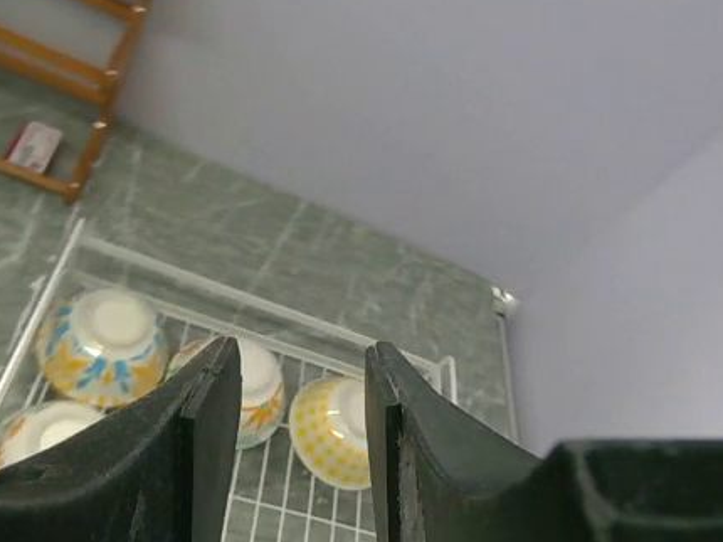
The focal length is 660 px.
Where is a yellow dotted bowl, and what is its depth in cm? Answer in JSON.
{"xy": [327, 425], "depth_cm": 63.8}
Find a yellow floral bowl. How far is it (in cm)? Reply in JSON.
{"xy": [100, 345], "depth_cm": 56.7}
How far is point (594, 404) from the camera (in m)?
0.807
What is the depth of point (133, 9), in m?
0.706
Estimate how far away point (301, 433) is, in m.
0.646
